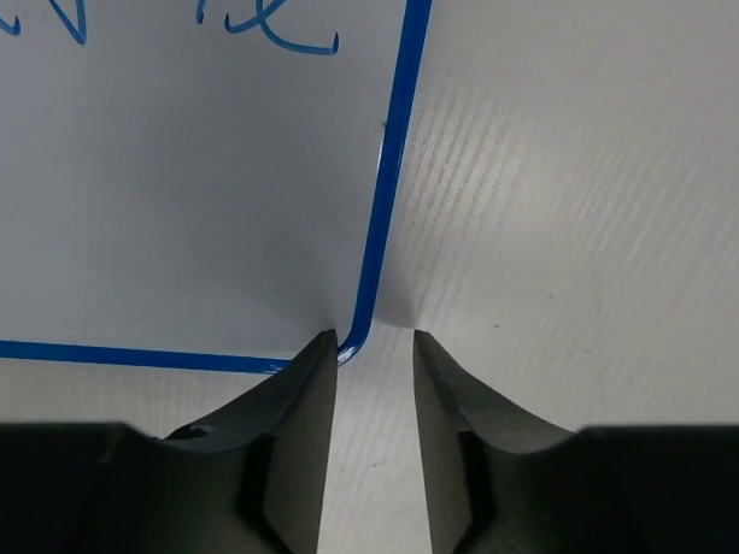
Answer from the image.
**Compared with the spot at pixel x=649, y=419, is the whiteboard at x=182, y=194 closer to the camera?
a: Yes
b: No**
a

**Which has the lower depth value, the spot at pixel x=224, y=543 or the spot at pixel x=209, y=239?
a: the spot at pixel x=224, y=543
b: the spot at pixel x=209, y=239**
a

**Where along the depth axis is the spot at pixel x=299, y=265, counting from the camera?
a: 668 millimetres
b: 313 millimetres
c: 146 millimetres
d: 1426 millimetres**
c

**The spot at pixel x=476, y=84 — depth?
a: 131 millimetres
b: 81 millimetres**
a

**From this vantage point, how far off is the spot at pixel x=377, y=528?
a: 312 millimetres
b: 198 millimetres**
b

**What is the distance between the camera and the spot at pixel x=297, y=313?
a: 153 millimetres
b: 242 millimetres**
a

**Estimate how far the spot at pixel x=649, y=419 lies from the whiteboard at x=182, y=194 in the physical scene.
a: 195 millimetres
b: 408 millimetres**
a

